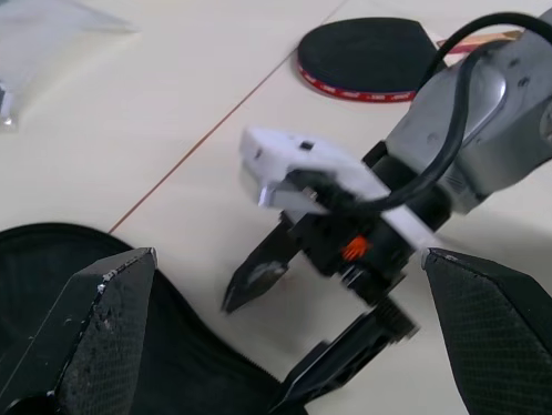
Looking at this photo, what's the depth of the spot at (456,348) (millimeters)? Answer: 90mm.
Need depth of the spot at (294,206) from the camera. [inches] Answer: I'd estimate 7.5in.
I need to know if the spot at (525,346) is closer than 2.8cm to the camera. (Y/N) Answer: N
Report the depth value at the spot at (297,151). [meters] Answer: It's 0.189m away.
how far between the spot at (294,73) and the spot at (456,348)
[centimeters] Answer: It's about 41.3cm.
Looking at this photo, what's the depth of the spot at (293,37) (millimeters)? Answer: About 518mm.
